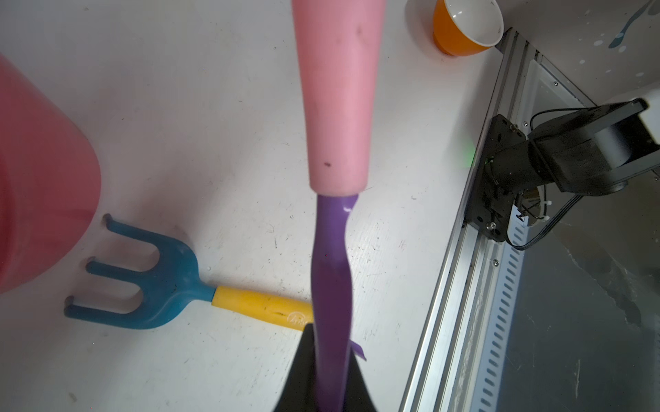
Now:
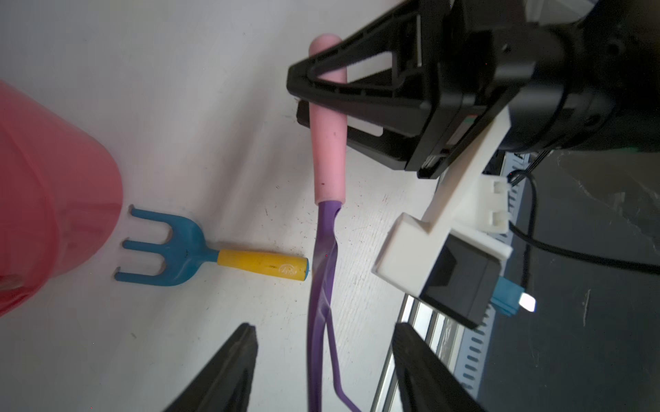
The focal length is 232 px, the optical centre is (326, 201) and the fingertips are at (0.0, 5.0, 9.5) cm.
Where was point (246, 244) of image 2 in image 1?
[247, 281]
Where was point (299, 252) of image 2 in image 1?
[308, 296]
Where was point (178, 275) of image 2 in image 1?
[156, 315]
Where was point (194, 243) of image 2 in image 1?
[185, 274]
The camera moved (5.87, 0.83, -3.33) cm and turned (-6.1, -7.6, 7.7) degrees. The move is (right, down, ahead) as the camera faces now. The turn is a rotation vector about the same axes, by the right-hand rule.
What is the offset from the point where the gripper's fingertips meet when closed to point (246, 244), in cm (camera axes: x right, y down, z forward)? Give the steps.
Match in image 1: (247, 281)
Lens distortion: small
Corrected for the turn = (247, 281) rotated by (6.1, 7.6, -7.7) degrees = (291, 259)
Shift in x = 291 - 246 = 45 px
Pixels from centre = 291 - 326 = -35 px
Depth = (focal length * move right - pixels from centre * move ahead) / shift = (232 * 5.87 - (-35) * (-3.33)) / 45 = (1361.84 - 116.55) / 45 = 1245.29 / 45 = 27.7 cm
Right of the camera ≈ -9.4 cm
Down from the camera ≈ 4.9 cm
Offset = (right, down, depth) - fingertips = (-9.4, 4.9, 27.7) - (0.0, 5.0, 9.5) = (-9.4, -0.1, 18.2) cm
If I closed now, would that point be between the fingertips? no
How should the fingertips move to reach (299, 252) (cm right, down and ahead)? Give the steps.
Match in image 1: (308, 296)
Lens distortion: small
Corrected for the turn = (308, 296) rotated by (6.1, 7.6, -7.7) degrees = (350, 268)
Shift in x = 350 - 299 = 51 px
Pixels from centre = 350 - 326 = 24 px
Depth = (focal length * move right - pixels from centre * move ahead) / shift = (232 * 5.87 - 24 * (-3.33)) / 51 = (1361.84 - (-79.92)) / 51 = 1441.76 / 51 = 28.3 cm
Right of the camera ≈ -3.2 cm
Down from the camera ≈ 5.9 cm
Offset = (right, down, depth) - fingertips = (-3.2, 5.9, 28.3) - (0.0, 5.0, 9.5) = (-3.2, 0.9, 18.8) cm
If I closed now, would that point be between the fingertips? no
